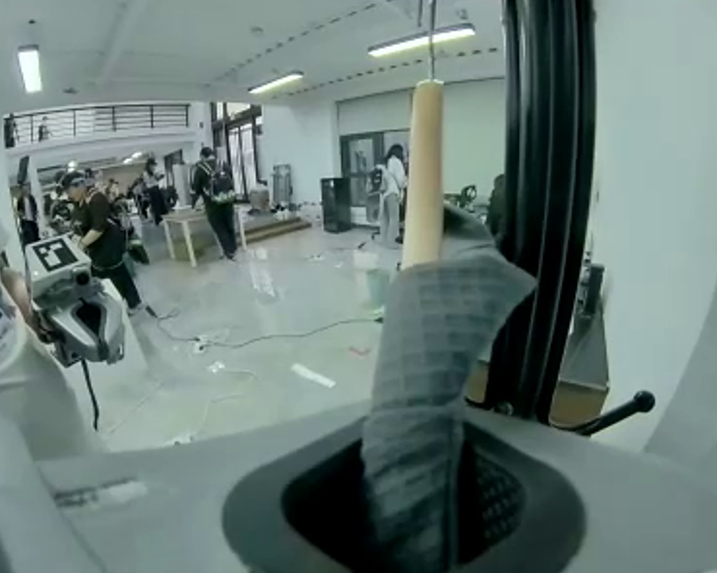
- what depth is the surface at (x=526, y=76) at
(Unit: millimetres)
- Approximately 107 mm.
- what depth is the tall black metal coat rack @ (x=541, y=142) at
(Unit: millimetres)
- Approximately 115 mm.
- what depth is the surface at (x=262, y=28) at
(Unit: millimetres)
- Approximately 2520 mm.
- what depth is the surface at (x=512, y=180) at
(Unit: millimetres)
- Approximately 135 mm.
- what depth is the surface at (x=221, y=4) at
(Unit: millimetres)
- Approximately 1948 mm.
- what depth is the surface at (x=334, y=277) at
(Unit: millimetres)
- Approximately 3328 mm.
